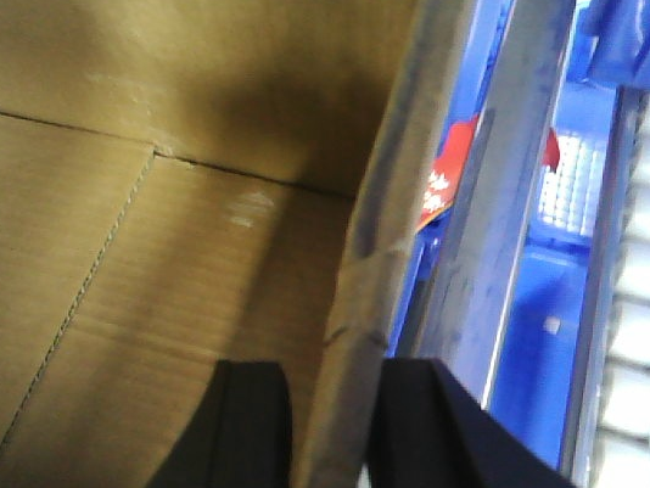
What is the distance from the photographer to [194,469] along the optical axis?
0.080m

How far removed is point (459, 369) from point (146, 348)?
0.499ft

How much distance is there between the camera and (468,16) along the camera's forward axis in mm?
131

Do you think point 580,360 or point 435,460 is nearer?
point 435,460

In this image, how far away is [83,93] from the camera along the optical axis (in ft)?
1.065

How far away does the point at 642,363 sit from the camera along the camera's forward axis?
29.6cm

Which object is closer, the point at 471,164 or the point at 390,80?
the point at 390,80

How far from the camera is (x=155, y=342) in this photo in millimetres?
297

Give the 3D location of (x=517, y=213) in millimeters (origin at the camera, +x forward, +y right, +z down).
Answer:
(341, 109, -17)

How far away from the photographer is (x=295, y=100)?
27.7 centimetres

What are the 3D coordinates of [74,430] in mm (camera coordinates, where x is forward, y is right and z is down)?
(281, -116, 86)

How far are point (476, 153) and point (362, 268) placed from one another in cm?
26.4

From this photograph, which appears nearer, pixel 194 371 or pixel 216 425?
pixel 216 425

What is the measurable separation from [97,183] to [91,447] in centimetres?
14.5

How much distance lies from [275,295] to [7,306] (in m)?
0.137

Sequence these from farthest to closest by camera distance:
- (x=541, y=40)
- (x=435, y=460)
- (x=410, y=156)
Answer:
(x=541, y=40), (x=410, y=156), (x=435, y=460)

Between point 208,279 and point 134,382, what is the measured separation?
0.062 meters

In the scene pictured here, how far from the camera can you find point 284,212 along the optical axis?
331mm

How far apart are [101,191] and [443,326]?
20.2 cm

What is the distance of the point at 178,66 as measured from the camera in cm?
28.1

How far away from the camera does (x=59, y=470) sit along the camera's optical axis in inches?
10.77

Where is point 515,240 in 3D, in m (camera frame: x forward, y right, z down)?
(0.333, 0.105, -0.002)

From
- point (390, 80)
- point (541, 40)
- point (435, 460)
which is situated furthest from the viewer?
point (541, 40)
